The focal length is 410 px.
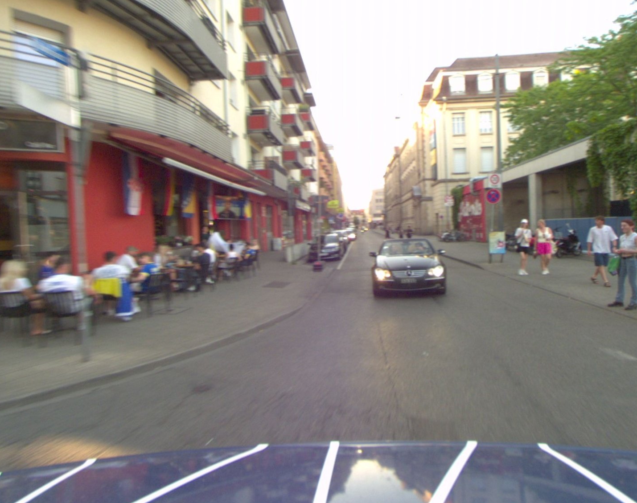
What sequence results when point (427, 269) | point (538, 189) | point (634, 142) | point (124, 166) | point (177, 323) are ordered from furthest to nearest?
point (538, 189), point (634, 142), point (124, 166), point (427, 269), point (177, 323)

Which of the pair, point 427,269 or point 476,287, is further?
point 476,287

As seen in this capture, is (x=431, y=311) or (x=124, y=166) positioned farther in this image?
(x=124, y=166)

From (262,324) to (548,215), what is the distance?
20415 millimetres

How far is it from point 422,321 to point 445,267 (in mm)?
9896

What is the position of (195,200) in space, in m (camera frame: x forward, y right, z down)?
(14.84, -4.43, -1.87)

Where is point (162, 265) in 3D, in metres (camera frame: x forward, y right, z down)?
(11.00, -4.14, 0.35)

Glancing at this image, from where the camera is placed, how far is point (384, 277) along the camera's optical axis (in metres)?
9.53

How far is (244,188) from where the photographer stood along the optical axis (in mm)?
17421

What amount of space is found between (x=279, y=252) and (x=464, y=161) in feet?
114

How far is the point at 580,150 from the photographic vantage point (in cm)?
1716

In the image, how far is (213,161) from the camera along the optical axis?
12.8 metres

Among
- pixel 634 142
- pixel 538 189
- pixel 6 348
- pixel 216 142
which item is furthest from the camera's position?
pixel 538 189

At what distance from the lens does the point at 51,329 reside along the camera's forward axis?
6.84 m

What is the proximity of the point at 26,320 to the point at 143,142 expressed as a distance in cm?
510

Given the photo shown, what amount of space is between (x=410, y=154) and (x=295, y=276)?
64853 millimetres

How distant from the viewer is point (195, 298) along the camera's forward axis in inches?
419

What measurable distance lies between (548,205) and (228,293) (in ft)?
62.7

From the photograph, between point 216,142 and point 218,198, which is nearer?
point 216,142

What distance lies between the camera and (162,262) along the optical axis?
433 inches

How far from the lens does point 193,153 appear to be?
11.4 m

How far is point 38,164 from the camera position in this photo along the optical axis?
886 centimetres

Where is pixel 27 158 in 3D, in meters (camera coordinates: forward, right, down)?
(7.77, -5.42, -1.75)
